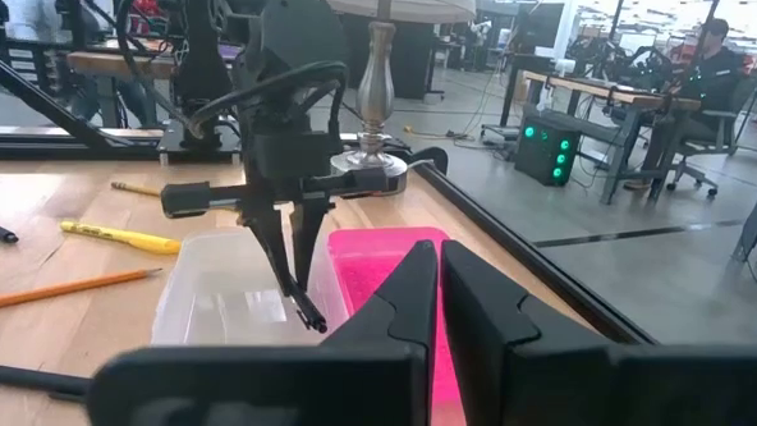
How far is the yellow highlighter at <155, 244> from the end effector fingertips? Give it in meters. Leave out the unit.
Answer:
0.409
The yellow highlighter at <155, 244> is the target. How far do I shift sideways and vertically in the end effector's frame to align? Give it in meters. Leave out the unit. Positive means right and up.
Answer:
(-0.264, -0.140)
